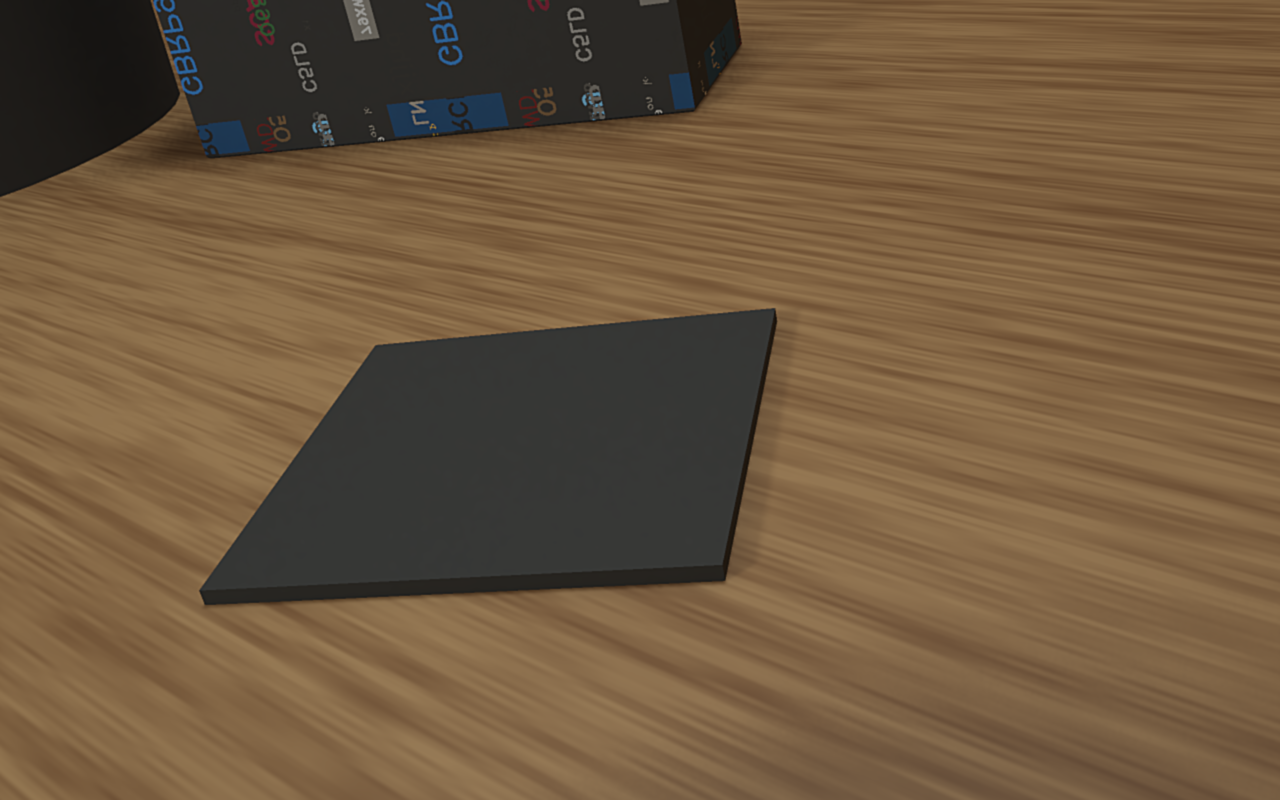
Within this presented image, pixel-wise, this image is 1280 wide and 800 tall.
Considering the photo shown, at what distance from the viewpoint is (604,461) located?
0.782 feet

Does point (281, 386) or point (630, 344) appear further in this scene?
point (281, 386)

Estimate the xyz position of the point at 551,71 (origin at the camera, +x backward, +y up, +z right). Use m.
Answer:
(-0.416, 0.097, -0.026)

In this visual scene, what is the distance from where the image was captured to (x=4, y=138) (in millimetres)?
467

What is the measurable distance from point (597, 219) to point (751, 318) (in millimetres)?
84

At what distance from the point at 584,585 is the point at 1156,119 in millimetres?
205

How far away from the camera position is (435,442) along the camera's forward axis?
255 millimetres

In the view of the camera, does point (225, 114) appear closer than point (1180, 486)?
No

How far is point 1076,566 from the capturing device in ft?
0.640

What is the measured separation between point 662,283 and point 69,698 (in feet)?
0.487

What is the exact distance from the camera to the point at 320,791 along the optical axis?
0.183 meters

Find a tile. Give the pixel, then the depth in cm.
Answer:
[517,466], 24.2 cm

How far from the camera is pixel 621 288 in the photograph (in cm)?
30.9

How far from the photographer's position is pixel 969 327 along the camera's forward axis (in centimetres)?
26.3

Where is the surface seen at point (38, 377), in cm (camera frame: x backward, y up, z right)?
(-32.6, 0.5, -13.9)

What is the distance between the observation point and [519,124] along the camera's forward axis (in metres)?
0.428

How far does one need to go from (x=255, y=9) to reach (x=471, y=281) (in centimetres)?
15.9

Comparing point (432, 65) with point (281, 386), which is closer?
point (281, 386)
